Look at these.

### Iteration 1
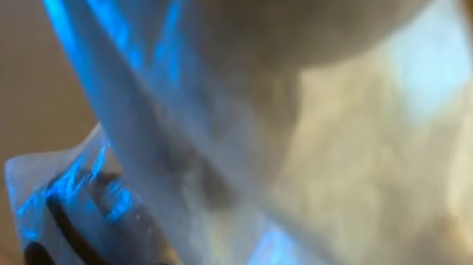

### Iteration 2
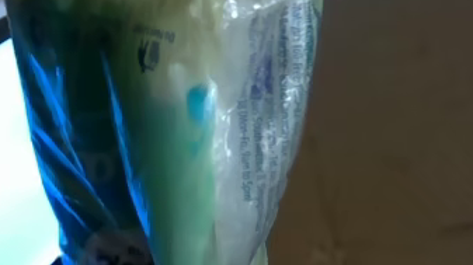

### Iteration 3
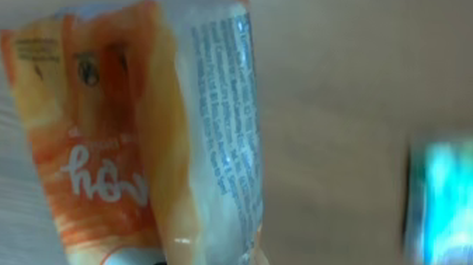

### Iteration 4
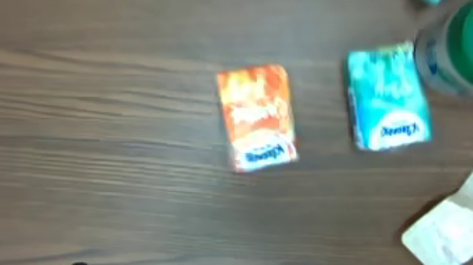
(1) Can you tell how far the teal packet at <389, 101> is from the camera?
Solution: Approximately 33.9 centimeters
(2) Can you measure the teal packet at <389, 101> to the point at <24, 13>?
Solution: Approximately 30.3 centimeters
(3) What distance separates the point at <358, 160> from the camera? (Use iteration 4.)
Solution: Approximately 36.7 centimeters
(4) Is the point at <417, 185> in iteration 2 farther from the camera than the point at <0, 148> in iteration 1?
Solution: No
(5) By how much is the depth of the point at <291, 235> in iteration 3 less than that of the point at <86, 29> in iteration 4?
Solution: 6.7 centimeters
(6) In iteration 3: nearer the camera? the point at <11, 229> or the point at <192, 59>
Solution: The point at <192, 59>
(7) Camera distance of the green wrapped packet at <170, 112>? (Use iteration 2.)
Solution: Approximately 6.3 centimeters
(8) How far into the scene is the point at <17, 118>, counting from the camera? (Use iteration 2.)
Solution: Approximately 12.8 centimeters
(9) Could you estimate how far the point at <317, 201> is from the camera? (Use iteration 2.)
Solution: Approximately 22.5 centimeters
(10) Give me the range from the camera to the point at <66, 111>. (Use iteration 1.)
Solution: Approximately 27.3 centimeters
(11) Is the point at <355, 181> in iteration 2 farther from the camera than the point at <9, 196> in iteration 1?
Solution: No
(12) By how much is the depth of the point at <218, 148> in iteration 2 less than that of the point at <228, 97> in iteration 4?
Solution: 27.3 centimeters
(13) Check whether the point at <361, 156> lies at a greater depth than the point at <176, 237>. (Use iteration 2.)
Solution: Yes
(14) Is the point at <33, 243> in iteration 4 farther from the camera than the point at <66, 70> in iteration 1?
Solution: Yes
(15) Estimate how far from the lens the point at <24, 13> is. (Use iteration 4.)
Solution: Approximately 37.2 centimeters
